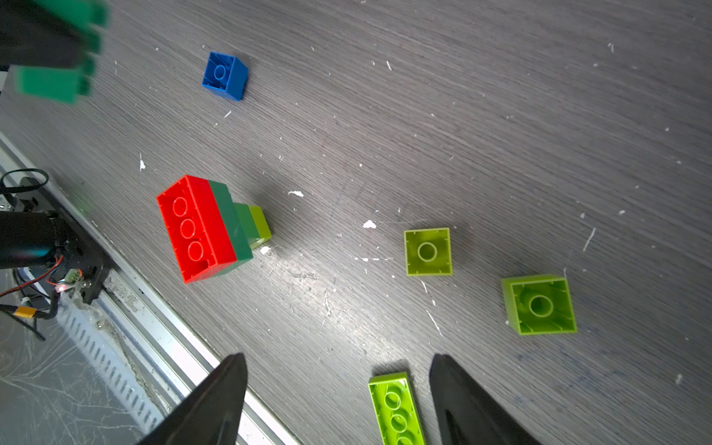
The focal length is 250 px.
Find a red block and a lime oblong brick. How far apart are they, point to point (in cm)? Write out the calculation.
Red block: pixel (198, 237), depth ≈ 17.5 cm
Lime oblong brick: pixel (391, 396), depth ≈ 20.1 cm
Difference across the image ≈ 18.5 cm
Depth difference = 20.1 − 17.5 = 2.6 cm
Distance = √(difference across the image² + depth difference²) = √(18.5² + 2.6²) = 18.7 cm
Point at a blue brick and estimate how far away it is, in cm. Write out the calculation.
Position in the image: (226, 71)
Opposite edges: (205, 70), (246, 81)
Size in pixels = √((246 − 205)² + (81 − 70)²) = 42 px
Actual size ≈ 4.1 cm
Depth = focal length × actual size ÷ size in pixels = 250 × 4.1 ÷ 42 = 24.4 cm
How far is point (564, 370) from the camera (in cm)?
17.4
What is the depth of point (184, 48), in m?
0.279
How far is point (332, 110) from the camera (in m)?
0.227
